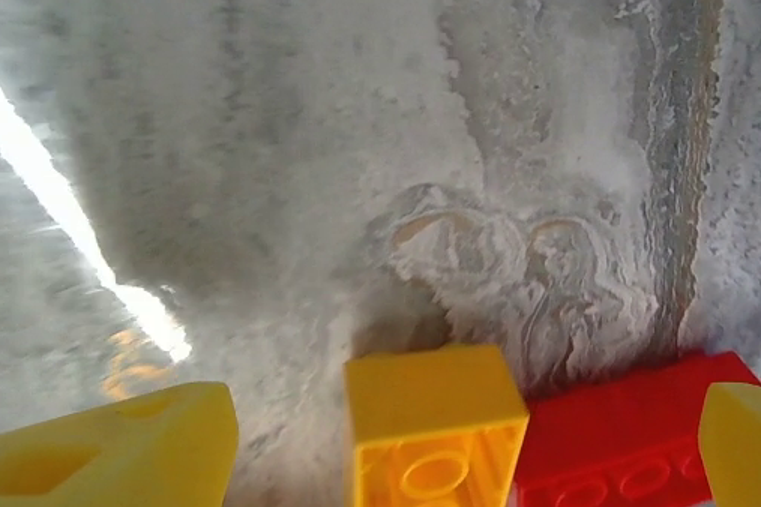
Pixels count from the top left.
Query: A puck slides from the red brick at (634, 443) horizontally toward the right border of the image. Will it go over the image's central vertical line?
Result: no
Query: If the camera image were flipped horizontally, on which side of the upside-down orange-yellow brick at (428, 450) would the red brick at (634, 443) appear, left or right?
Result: left
